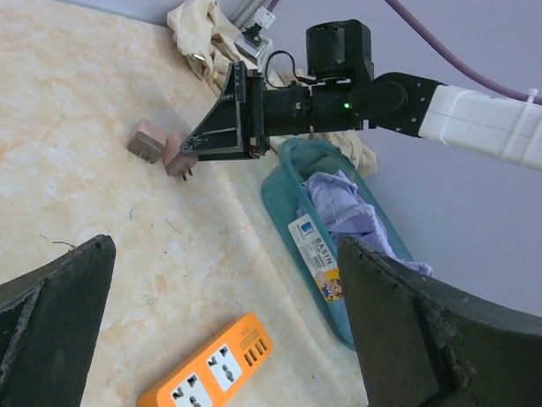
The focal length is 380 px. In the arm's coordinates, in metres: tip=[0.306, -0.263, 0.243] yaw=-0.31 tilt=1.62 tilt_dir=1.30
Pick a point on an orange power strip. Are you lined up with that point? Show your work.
Orange power strip: at (203, 380)
Going straight down, the gripper lands at: (36, 390)
Offset right in the image ≈ 0.133 m
Offset up in the image ≈ 0.026 m
Image right, in the arm's axes = (cos(yaw), sin(yaw)) = (cos(-0.31), sin(-0.31)) = (0.952, -0.305)
Image up, in the arm's axes = (-sin(yaw), cos(yaw)) = (0.305, 0.952)
Move = offset right × image right + offset up × image up = 0.133 × (0.952, -0.305) + 0.026 × (0.305, 0.952) = (0.135, -0.016) m
Target = tip + move = (0.306, -0.263) + (0.135, -0.016) = (0.441, -0.279) m
Length of the move = √(0.135² + (-0.016)²) = 0.136 m
Lined up (within 0.02 m)? 0.136 ≥ 0.02, so no
